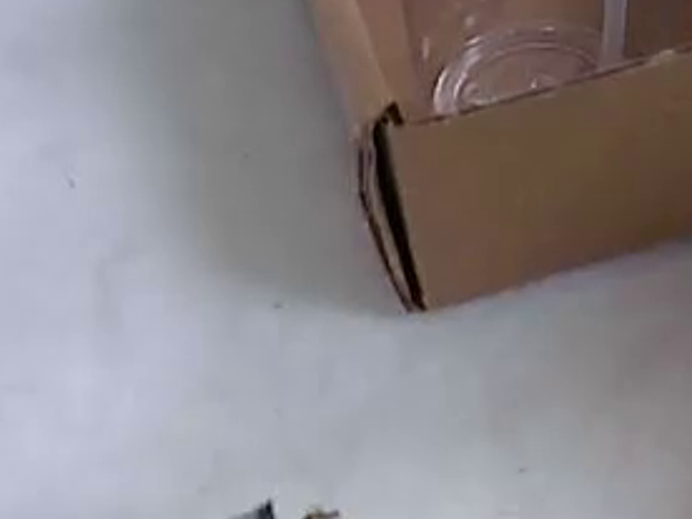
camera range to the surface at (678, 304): 18.5 centimeters
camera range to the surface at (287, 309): 19.7 centimeters
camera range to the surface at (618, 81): 15.4 centimeters
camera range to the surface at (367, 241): 20.2 centimeters
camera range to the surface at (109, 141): 22.5 centimeters
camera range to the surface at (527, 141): 15.8 centimeters
